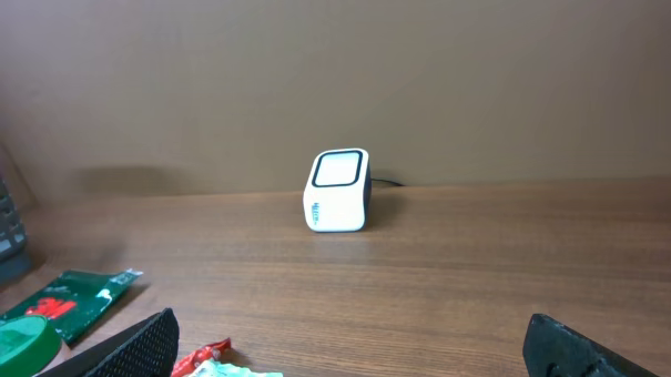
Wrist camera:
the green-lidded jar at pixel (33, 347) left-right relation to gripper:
left
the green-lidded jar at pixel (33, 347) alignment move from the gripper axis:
9.8 inches to the left; 5.9 inches down
